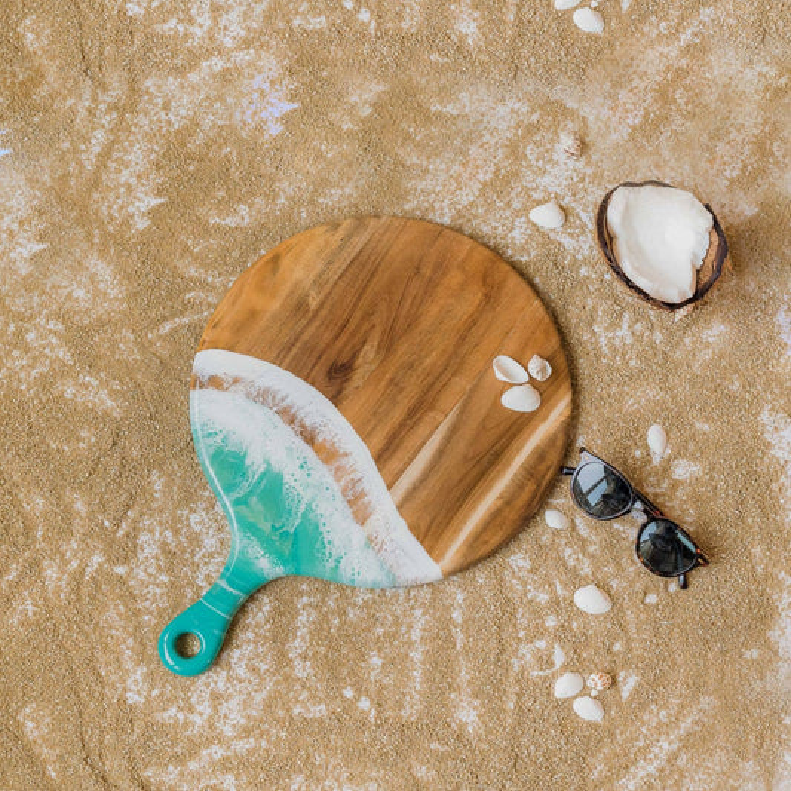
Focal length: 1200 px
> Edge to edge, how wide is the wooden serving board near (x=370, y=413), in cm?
32.4 cm.
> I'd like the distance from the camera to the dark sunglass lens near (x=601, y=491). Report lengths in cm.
104.4 cm.
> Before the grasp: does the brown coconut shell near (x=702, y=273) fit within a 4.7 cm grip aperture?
No.
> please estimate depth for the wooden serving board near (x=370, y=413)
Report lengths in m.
1.041 m.
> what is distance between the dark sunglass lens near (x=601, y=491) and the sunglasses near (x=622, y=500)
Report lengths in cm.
2.0 cm.
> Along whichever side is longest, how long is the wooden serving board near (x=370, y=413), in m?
0.457 m.
